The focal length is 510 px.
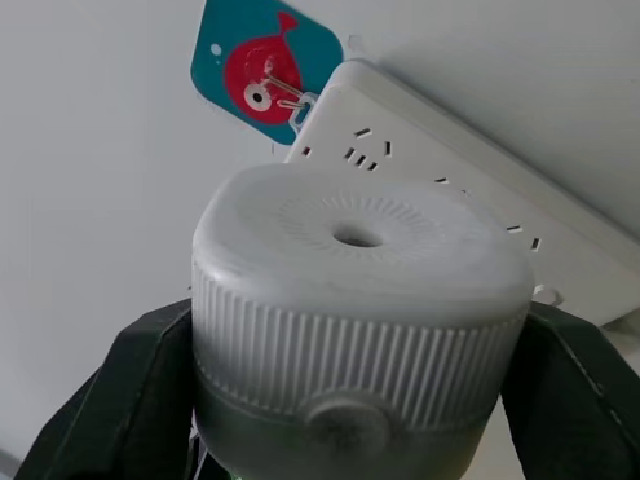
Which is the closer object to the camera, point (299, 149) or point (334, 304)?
point (334, 304)

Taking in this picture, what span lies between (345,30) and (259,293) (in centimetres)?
18.4

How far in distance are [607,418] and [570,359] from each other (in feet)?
0.033

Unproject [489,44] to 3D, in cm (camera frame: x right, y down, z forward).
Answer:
(7.0, -8.1, 21.5)

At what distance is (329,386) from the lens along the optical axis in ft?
0.228

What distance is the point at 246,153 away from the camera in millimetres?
274

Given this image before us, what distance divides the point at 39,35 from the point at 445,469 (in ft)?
0.975

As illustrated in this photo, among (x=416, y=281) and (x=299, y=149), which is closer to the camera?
(x=416, y=281)

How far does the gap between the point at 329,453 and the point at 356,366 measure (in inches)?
0.65

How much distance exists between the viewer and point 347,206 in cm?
9.7

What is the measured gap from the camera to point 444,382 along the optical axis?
0.234ft

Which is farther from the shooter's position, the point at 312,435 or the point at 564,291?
the point at 564,291

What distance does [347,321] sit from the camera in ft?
0.218

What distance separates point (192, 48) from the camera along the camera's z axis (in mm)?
245

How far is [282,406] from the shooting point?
7.2cm

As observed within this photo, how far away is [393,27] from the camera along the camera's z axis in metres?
0.218

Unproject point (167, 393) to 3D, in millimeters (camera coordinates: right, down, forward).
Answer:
(-22, 22, 72)

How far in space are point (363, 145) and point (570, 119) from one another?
9.0cm

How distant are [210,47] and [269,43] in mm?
31

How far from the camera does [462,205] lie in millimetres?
101

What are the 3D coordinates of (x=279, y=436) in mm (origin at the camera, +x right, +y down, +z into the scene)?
(-6, 30, 74)
